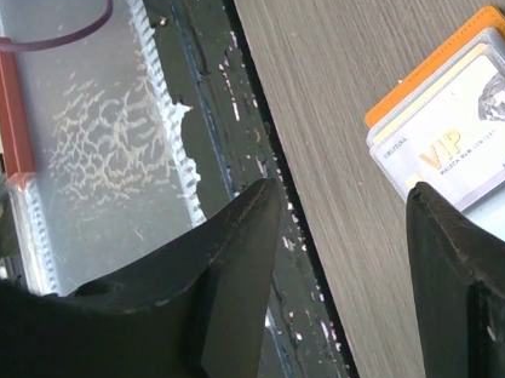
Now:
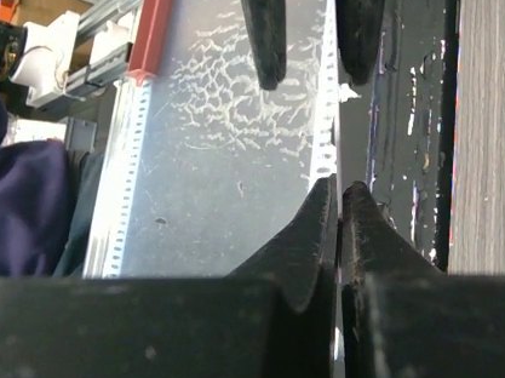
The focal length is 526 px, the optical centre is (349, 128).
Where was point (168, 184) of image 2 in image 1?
[84, 262]
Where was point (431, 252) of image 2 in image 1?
[289, 206]
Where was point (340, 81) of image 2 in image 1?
[174, 102]
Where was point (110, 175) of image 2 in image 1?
[34, 281]
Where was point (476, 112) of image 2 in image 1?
[274, 77]
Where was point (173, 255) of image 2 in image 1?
hidden
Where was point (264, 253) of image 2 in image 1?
on the gripper
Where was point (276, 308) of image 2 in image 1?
on the gripper
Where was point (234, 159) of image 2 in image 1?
[124, 211]
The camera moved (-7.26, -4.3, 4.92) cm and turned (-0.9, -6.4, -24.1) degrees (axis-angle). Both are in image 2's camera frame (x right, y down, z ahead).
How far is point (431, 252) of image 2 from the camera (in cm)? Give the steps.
Match in image 1: (289, 206)
Lens distortion: small
With the camera's turn undone = (289, 206) rotated by (0.9, 6.4, 24.1) degrees = (322, 178)
Shift in x = 322 - 431 = -109 px
Pixels from centre = 322 - 349 = -27 px
Depth = (focal length * move right - pixels from centre * move ahead) / shift = (526 * (-7.26) - (-27) * 4.92) / (-109) = (-3818.76 - (-132.84)) / (-109) = -3685.92 / (-109) = 33.8 cm
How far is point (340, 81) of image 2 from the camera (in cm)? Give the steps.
Match in image 1: (174, 102)
Lens distortion: small
With the camera's turn undone = (174, 102) rotated by (0.9, 6.4, 24.1) degrees = (262, 39)
Shift in x = 262 - 340 = -78 px
Pixels from centre = 262 - 349 = -87 px
Depth = (focal length * move right - pixels from centre * move ahead) / shift = (526 * (-7.26) - (-87) * 4.92) / (-78) = (-3818.76 - (-428.04)) / (-78) = -3390.72 / (-78) = 43.5 cm
